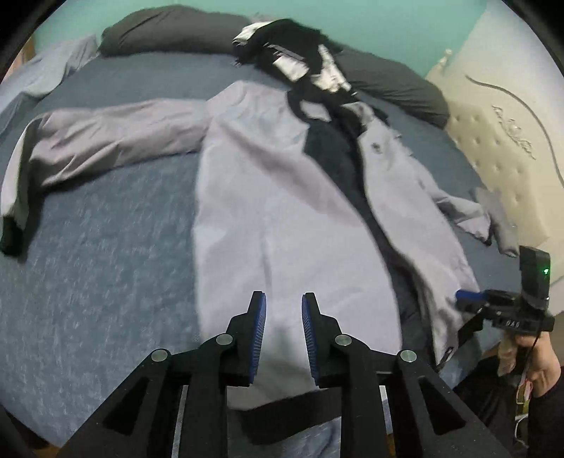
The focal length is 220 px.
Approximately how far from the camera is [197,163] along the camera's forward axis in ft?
0.906

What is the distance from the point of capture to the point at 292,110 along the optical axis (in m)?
0.433

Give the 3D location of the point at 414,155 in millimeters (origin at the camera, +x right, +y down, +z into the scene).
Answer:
(451, -301, 613)

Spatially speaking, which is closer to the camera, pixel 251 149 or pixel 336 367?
pixel 336 367

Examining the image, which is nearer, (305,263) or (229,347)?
(229,347)

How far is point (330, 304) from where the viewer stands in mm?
234

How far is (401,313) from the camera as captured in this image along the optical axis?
0.270m

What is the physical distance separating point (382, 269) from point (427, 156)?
676mm

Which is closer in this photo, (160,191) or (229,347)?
(229,347)

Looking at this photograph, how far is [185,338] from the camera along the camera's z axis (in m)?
0.182

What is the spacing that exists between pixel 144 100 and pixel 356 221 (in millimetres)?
505

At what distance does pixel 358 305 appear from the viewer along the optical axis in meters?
0.244

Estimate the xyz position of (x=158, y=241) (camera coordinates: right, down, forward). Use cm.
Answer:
(-13.9, -0.2, 21.8)

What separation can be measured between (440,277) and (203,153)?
42.4 cm

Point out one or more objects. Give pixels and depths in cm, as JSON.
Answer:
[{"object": "lilac-grey jacket", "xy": [282, 197], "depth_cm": 29.0}, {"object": "blue bed", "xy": [105, 246], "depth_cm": 18.8}]

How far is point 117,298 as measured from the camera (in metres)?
0.172

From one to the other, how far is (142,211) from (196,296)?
12.6 cm

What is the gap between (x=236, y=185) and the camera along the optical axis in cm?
26.1
